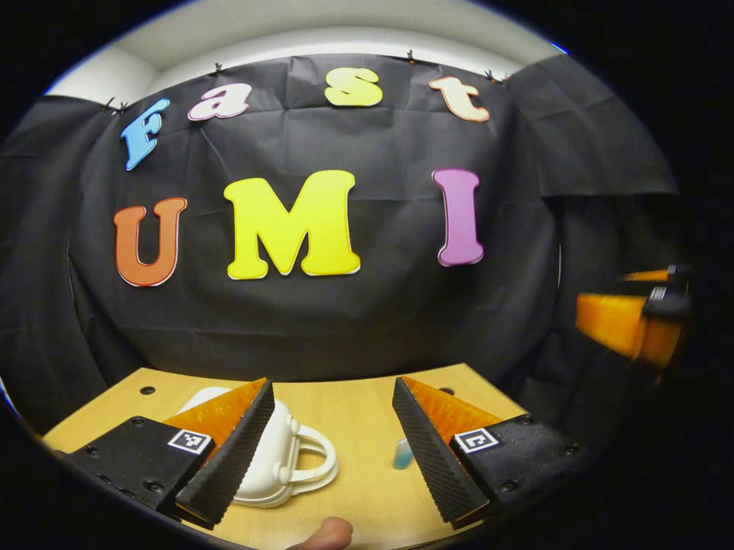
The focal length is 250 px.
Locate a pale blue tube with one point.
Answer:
(402,453)

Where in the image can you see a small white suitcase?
[284, 463]

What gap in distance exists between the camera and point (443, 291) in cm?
55.8

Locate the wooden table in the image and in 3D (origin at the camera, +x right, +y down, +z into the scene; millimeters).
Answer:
(349, 412), at (-30, 337, 442)

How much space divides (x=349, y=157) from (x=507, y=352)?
749 millimetres

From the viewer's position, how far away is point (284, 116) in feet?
1.58

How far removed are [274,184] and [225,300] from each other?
324 millimetres

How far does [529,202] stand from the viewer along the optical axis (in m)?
0.56

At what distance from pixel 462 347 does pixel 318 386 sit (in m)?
0.39

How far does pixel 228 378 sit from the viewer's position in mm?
504

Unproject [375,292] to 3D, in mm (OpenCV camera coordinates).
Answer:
(20, 43, 528)

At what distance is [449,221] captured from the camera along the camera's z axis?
1.774ft

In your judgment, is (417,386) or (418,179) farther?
(418,179)

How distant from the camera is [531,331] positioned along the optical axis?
1.923 feet

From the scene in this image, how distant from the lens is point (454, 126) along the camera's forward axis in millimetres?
545

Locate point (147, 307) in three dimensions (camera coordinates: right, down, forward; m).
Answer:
(-0.587, 0.100, 0.446)

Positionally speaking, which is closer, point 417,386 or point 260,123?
point 417,386

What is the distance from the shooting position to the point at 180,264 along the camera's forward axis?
0.46 meters

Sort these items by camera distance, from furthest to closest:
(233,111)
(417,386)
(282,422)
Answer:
(233,111) → (282,422) → (417,386)

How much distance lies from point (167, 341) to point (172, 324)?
69mm
